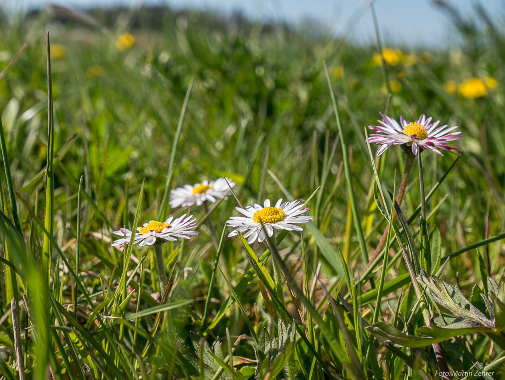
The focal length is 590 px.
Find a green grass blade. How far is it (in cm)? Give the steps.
Location: (48, 173)
Endpoints: (48, 31), (48, 280)
Span in the image = 280 - 31 = 249 px
True span: about 6.1 cm
Depth = focal length * true span / span in the image = 590 * 6.1 / 249 = 14.5 cm
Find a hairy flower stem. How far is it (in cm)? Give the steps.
Location: (398, 201)
Endpoints: (367, 268), (413, 155)
Span in the image = sqrt((413 - 367)^2 + (268 - 155)^2) = 122 px
True span: about 3.3 cm
Depth = focal length * true span / span in the image = 590 * 3.3 / 122 = 16.0 cm
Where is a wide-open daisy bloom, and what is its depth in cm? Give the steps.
Location: (414, 135)
Endpoints: (368, 126), (462, 137)
Span in the image = sqrt((462 - 368)^2 + (137 - 126)^2) = 95 px
True span: about 2.5 cm
Depth = focal length * true span / span in the image = 590 * 2.5 / 95 = 15.5 cm
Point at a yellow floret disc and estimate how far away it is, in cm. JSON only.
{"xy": [268, 215], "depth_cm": 15.0}
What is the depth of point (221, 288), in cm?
18.4
